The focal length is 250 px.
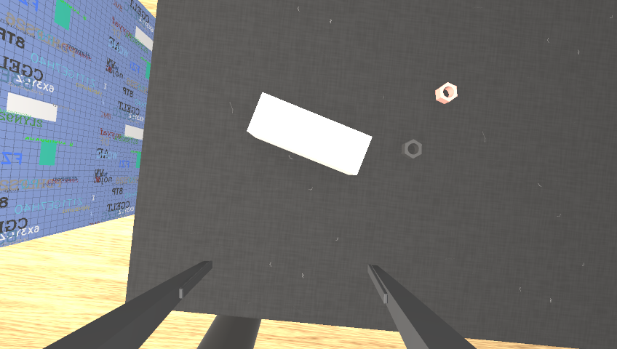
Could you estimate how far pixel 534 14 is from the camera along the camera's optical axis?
295 mm

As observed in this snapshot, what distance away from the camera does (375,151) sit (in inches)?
11.46

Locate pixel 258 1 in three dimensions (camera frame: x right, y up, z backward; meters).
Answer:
(-0.058, 0.201, -0.287)

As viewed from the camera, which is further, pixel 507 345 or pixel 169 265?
pixel 507 345

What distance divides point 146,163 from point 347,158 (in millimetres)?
228

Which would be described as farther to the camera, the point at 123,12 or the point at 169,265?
the point at 123,12

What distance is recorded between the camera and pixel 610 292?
299 millimetres

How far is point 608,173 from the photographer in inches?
11.75

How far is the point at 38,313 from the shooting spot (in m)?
0.89

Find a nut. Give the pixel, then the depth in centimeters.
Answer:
(417, 149), 28.6 centimeters

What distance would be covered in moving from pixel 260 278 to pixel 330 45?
11.16 inches

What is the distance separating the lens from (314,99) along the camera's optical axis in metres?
0.29

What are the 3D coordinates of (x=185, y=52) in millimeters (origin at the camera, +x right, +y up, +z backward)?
(-141, 140, -285)

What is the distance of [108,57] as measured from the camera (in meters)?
0.61

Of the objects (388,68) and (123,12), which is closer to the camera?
(388,68)

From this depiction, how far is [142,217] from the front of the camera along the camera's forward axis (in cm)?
28.5

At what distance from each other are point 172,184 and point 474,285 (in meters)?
0.37

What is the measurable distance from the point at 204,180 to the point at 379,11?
0.28m

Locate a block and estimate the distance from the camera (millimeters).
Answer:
[308,134], 244 millimeters
